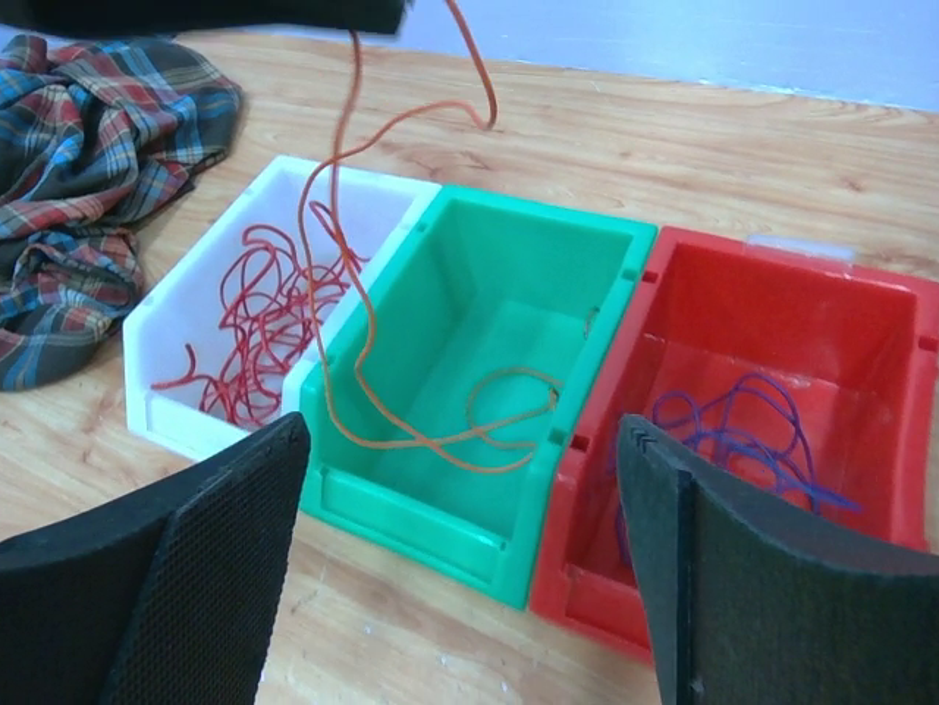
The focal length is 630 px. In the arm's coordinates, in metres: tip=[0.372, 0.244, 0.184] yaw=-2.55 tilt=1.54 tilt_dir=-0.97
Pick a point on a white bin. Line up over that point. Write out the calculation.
White bin: at (190, 316)
Where the gripper would land: (527, 604)
Gap right in the image ≈ -0.182 m
Gap up in the image ≈ 0.155 m
Image right, in the arm's axes = (cos(yaw), sin(yaw)) = (cos(-2.55), sin(-2.55)) = (-0.830, -0.558)
Image up, in the arm's axes = (-sin(yaw), cos(yaw)) = (0.558, -0.830)
Move = gap right · image right + gap up · image up = -0.182 · (-0.830, -0.558) + 0.155 · (0.558, -0.830) = (0.238, -0.027) m
Goal = tip + move = (0.372, 0.244) + (0.238, -0.027) = (0.610, 0.217) m
Distance to move = √(0.238² + (-0.027)²) = 0.240 m
Lined up before the move (within 0.02 m)? 0.240 ≥ 0.02, so no
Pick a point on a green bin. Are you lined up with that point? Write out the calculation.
Green bin: at (432, 514)
Where the gripper would land: (527, 604)
Gap right in the image ≈ -0.039 m
Gap up in the image ≈ 0.036 m
Image right, in the arm's axes = (cos(yaw), sin(yaw)) = (cos(-2.55), sin(-2.55)) = (-0.830, -0.558)
Image up, in the arm's axes = (-sin(yaw), cos(yaw)) = (0.558, -0.830)
Move = gap right · image right + gap up · image up = -0.039 · (-0.830, -0.558) + 0.036 · (0.558, -0.830) = (0.052, -0.008) m
Goal = tip + move = (0.372, 0.244) + (0.052, -0.008) = (0.424, 0.236) m
Distance to move = √(0.052² + (-0.008)²) = 0.053 m
Lined up (within 0.02 m)? 0.053 ≥ 0.02, so no
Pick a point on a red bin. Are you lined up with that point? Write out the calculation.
Red bin: at (898, 382)
Where the gripper would land: (527, 604)
Gap right in the image ≈ 0.153 m
Gap up in the image ≈ 0.067 m
Image right, in the arm's axes = (cos(yaw), sin(yaw)) = (cos(-2.55), sin(-2.55)) = (-0.830, -0.558)
Image up, in the arm's axes = (-sin(yaw), cos(yaw)) = (0.558, -0.830)
Move = gap right · image right + gap up · image up = 0.153 · (-0.830, -0.558) + 0.067 · (0.558, -0.830) = (-0.090, -0.141) m
Goal = tip + move = (0.372, 0.244) + (-0.090, -0.141) = (0.282, 0.103) m
Distance to move = √((-0.090)² + (-0.141)²) = 0.167 m
Lined up (within 0.02 m)? 0.167 ≥ 0.02, so no
